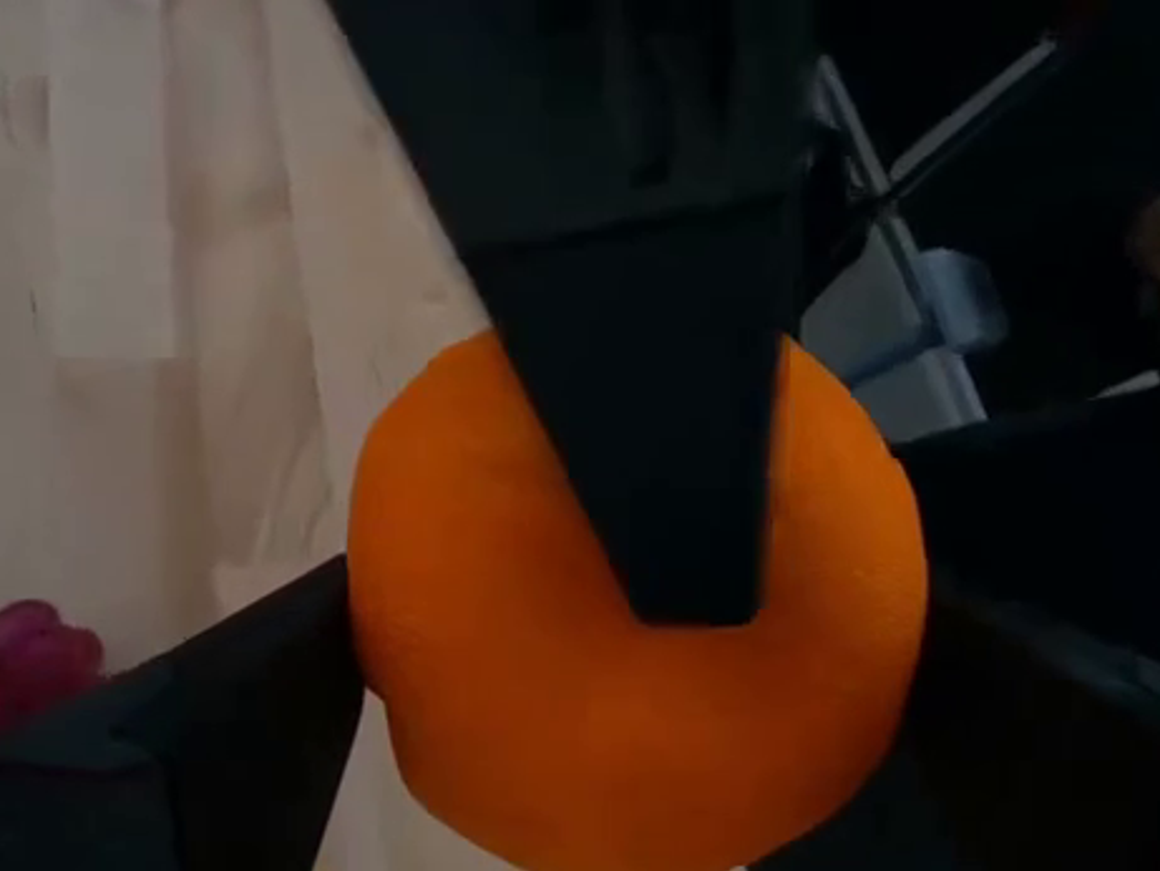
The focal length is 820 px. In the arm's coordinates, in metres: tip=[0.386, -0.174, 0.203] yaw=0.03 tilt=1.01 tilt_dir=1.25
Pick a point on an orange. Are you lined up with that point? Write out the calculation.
Orange: at (625, 748)
Spot straight below the gripper: (629, 597)
Error right in the image ~ -0.010 m
Error up in the image ~ -0.023 m
Image right, in the arm's axes = (cos(yaw), sin(yaw)) = (cos(0.03), sin(0.03)) = (1.000, 0.030)
Image up, in the arm's axes = (-sin(yaw), cos(yaw)) = (-0.030, 1.000)
Move = error right * image right + error up * image up = -0.010 * (1.000, 0.030) + (-0.023) * (-0.030, 1.000) = (-0.009, -0.023) m
Target = tip + move = (0.386, -0.174) + (-0.009, -0.023) = (0.377, -0.197) m
Distance to move = sqrt((-0.009)**2 + (-0.023)**2) = 0.025 m
Lined up (within 0.02 m)? 0.025 >= 0.02, so no
